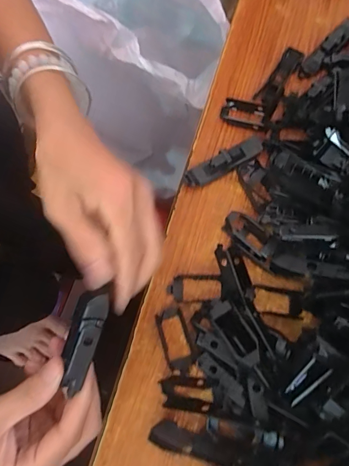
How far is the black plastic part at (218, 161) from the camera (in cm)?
30.3
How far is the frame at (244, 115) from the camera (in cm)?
31.9
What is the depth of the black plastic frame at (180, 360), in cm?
27.0
